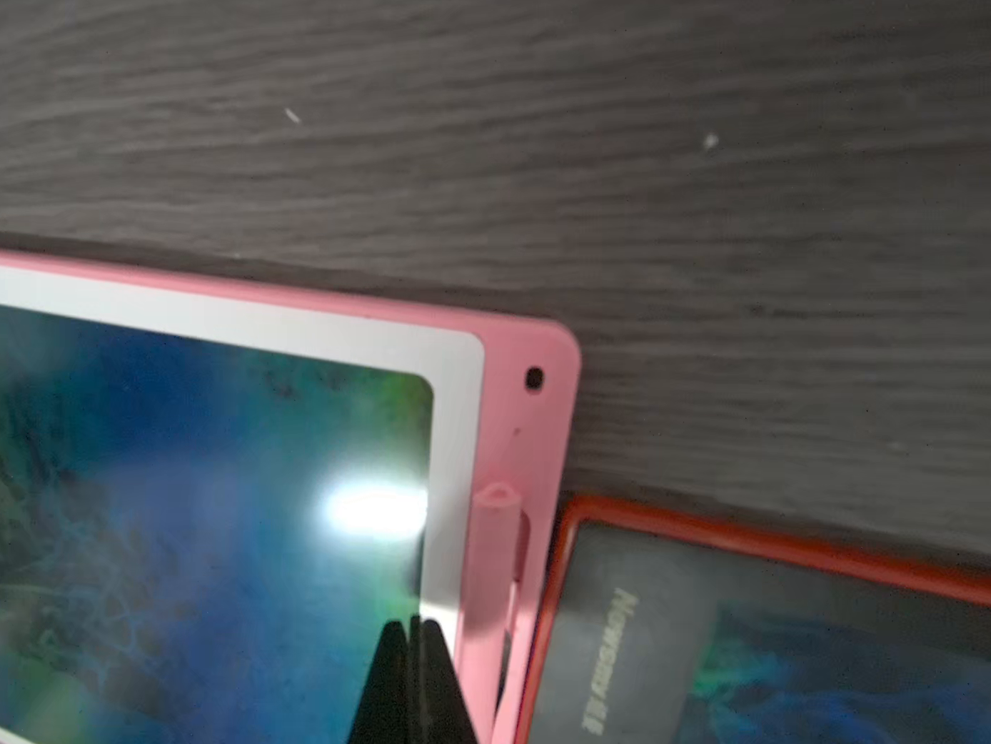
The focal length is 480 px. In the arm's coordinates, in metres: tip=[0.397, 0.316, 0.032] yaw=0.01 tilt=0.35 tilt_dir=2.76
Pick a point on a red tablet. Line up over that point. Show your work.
Red tablet: pixel (744, 660)
Going straight down, the gripper lands at: (439, 613)
Gap right in the image ≈ 0.057 m
Gap up in the image ≈ 0.002 m
Image right, in the arm's axes = (cos(yaw), sin(yaw)) = (cos(0.01), sin(0.01)) = (1.000, 0.010)
Image up, in the arm's axes = (-sin(yaw), cos(yaw)) = (-0.010, 1.000)
Move = gap right · image right + gap up · image up = 0.057 · (1.000, 0.010) + 0.002 · (-0.010, 1.000) = (0.057, 0.003) m
Goal = tip + move = (0.397, 0.316) + (0.057, 0.003) = (0.454, 0.319) m
Distance to move = √(0.057² + 0.003²) = 0.057 m
Lined up already (within 0.02 m)? 0.057 ≥ 0.02, so no
